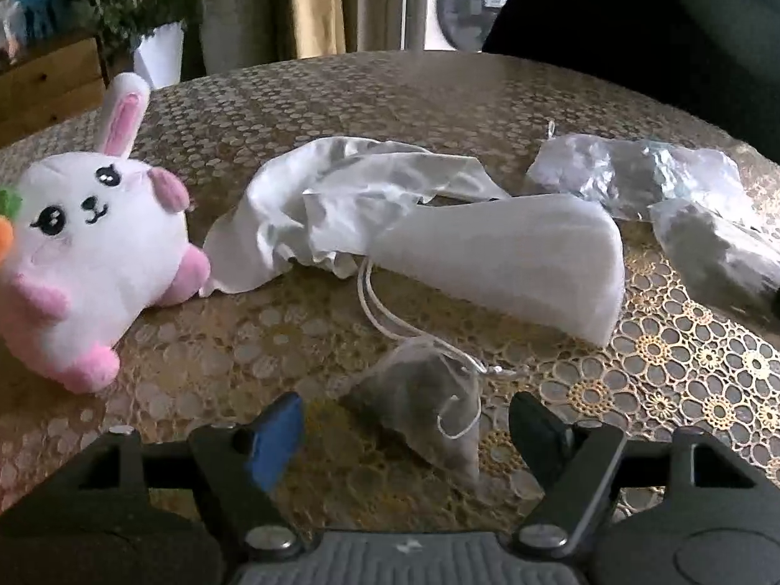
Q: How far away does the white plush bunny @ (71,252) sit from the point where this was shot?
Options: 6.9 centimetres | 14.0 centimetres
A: 14.0 centimetres
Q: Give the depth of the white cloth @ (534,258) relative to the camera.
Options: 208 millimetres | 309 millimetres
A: 208 millimetres
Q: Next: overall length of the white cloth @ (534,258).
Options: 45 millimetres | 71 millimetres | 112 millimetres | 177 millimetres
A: 112 millimetres
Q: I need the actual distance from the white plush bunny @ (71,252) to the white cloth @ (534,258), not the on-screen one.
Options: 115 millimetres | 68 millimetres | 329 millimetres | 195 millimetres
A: 195 millimetres
